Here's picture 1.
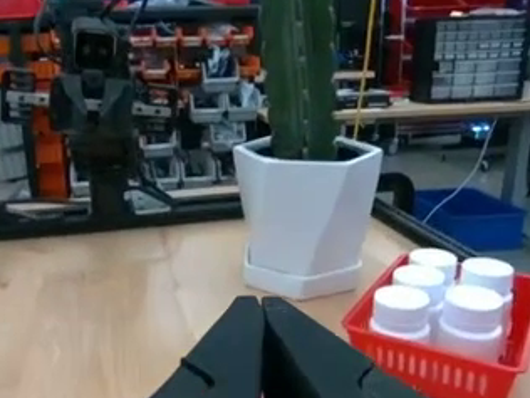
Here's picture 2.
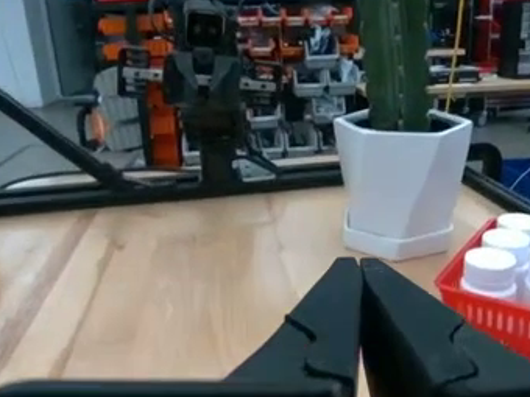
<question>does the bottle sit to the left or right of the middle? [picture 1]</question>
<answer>right</answer>
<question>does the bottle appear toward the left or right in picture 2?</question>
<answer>right</answer>
